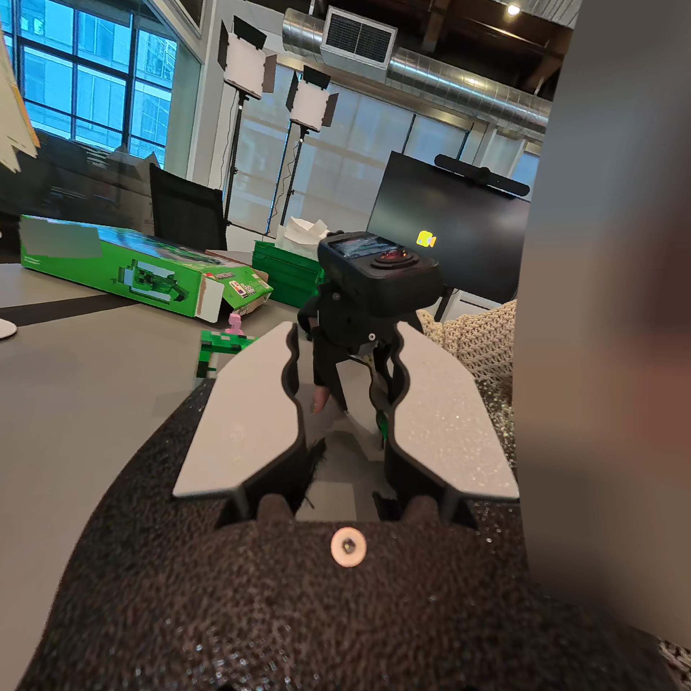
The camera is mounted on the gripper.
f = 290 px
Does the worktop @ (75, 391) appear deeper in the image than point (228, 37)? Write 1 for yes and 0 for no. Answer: 0
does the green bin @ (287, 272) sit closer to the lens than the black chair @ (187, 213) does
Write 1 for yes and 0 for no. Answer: 1
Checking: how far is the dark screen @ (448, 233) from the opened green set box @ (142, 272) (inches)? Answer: 113.9 inches
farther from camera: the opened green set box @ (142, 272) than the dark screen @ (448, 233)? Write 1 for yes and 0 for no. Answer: 0
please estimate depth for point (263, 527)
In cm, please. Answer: 5.2 centimetres
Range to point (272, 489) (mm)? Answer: 68 millimetres
